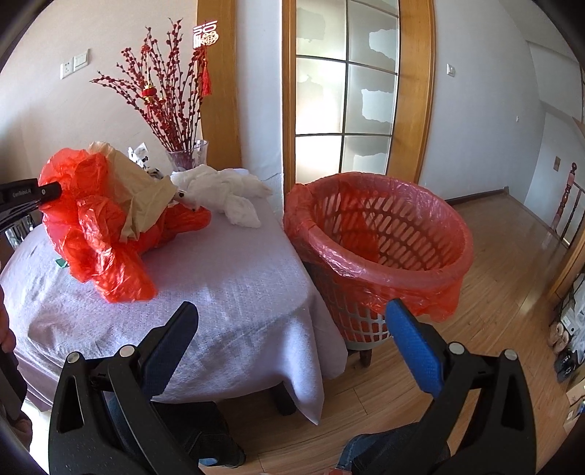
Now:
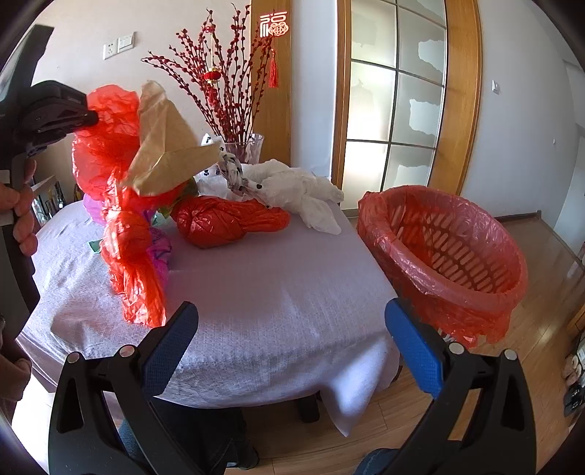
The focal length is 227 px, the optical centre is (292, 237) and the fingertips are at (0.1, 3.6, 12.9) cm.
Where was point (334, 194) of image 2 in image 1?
[261, 190]
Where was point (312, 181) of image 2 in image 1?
[235, 180]
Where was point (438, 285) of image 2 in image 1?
[355, 266]
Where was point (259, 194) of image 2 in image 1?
[184, 198]
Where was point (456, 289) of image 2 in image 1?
[377, 269]
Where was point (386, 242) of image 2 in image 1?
[304, 229]
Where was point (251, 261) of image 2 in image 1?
[179, 259]
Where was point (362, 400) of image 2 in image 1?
[310, 385]
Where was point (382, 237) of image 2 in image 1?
[301, 225]
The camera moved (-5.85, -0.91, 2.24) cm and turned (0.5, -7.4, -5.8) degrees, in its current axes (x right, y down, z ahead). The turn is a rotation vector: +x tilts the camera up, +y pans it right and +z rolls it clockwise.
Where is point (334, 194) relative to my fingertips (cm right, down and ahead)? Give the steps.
Match in image 1: (261, 190)
Lens distortion: small
With the camera's turn undone = (261, 190) rotated by (-0.5, 7.4, 5.8) degrees = (295, 191)
Parallax in x = 295 - 334 = -39 px
Pixels from centre = 295 - 292 = 3 px
Depth = (focal length * move right - pixels from centre * move ahead) / parallax = (227 * (-5.85) - 3 * 2.24) / (-39) = (-1327.95 - 6.72) / (-39) = -1334.67 / (-39) = 34.2 cm
Right of the camera: about 6.6 cm
Down from the camera: about -6.7 cm
Offset = (right, down, depth) - fingertips = (6.6, -6.7, 34.2) - (0.1, 3.6, 12.9) = (6.5, -10.3, 21.3) cm
Would the fingertips close on that exact spot? no
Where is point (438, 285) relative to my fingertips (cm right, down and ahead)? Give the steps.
Match in image 1: (355, 266)
Lens distortion: too large to triangulate
Estimated depth: about 19.1 cm
Right of the camera: about 14.8 cm
Down from the camera: about 4.8 cm
Offset = (right, down, depth) - fingertips = (14.8, 4.8, 19.1) - (0.1, 3.6, 12.9) = (14.7, 1.2, 6.2) cm
Would the fingertips close on that exact spot? no
